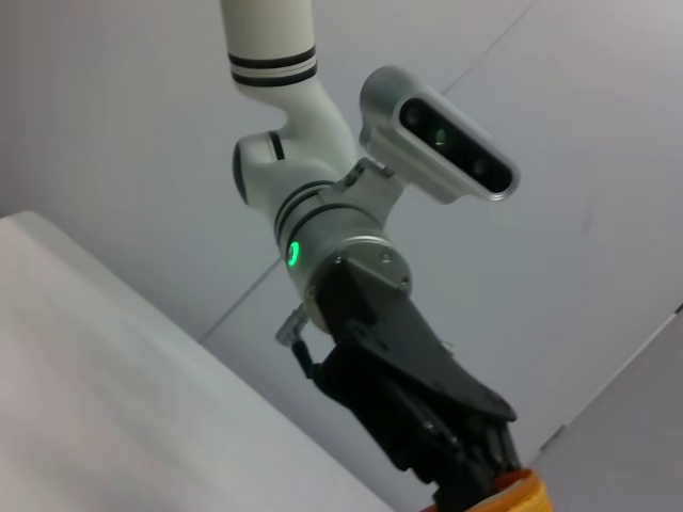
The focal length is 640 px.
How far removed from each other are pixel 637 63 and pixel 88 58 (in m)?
0.679

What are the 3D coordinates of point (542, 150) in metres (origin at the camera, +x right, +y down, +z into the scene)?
(0.256, -0.141, 0.857)

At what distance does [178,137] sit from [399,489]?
0.584m

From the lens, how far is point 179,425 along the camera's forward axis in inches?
23.57

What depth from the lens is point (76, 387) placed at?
1.681 ft

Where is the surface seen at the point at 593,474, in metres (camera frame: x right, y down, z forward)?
(0.329, 0.291, 0.876)

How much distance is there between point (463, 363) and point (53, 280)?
1.799ft

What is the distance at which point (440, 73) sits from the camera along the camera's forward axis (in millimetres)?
807

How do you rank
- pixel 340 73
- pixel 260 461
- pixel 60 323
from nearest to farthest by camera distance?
pixel 60 323 → pixel 260 461 → pixel 340 73

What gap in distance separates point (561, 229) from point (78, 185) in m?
0.628

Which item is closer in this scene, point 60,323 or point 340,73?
point 60,323

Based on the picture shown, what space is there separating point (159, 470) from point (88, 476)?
0.077m

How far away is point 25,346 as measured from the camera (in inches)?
19.74

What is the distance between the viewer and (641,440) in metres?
0.859

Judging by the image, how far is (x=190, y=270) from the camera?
826mm

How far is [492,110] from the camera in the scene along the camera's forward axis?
831mm

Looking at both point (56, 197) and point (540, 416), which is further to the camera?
point (540, 416)

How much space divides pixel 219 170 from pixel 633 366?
2.154 feet

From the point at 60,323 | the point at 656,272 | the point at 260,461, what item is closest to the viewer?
the point at 60,323

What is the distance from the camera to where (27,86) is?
0.740 meters

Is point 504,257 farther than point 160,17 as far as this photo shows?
Yes

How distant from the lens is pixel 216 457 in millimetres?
607

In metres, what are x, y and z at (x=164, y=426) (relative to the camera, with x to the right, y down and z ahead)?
(-0.162, 0.149, 0.574)
